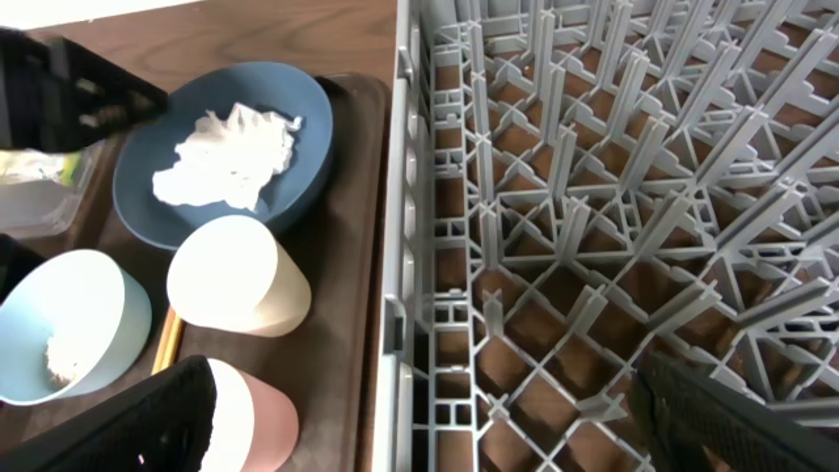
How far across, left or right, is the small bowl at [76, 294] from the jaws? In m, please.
Left 0.293 meters.
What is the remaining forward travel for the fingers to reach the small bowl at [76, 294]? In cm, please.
About 23.4 centimeters.
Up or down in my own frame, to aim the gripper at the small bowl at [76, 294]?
Down.
